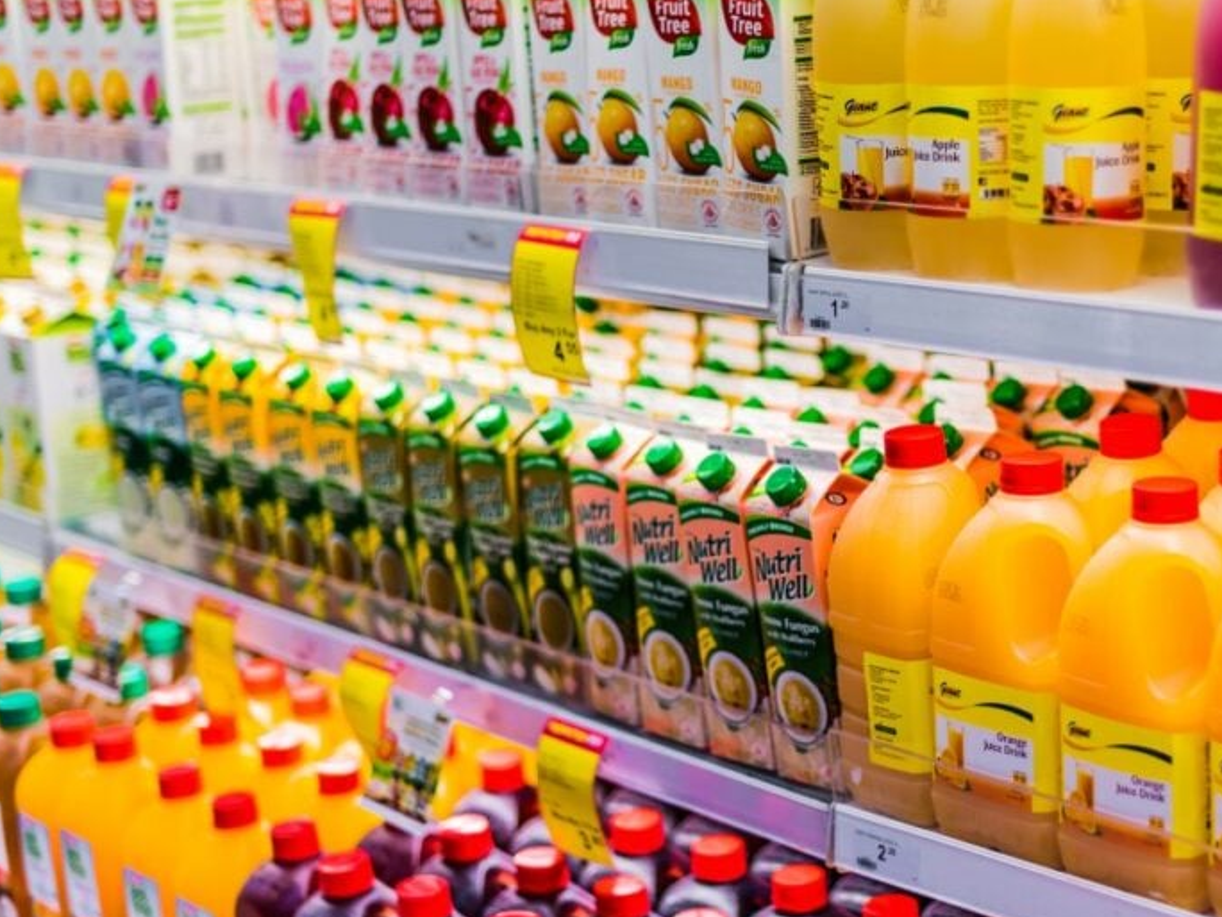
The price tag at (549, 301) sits 7.0 ft from the camera.
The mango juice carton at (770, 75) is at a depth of 6.7 ft.
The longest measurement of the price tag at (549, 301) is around 0.4 ft.
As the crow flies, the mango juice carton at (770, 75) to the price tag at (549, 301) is 0.8 ft.
